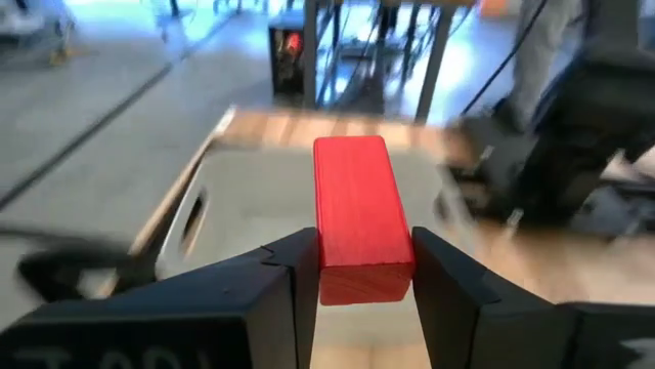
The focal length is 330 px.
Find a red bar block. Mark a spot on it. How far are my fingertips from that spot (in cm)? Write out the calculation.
Where the fingertips would meet: at (361, 246), depth ≈ 11.0 cm
Red bar block: at (366, 252), depth ≈ 9.8 cm
Forward = object depth - fingertip depth = 9.8 - 11.0 = -1.2 cm
Right of the fingertips ≈ 0.1 cm
Down from the fingertips ≈ 0.0 cm
Straight-line distance = sqrt(forward^2 + right^2 + down^2) = sqrt((-1.2)^2 + 0.1^2 + 0.0^2) = 1.2 cm
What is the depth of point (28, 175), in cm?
162.2
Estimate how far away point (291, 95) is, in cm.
228.2
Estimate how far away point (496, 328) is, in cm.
5.6
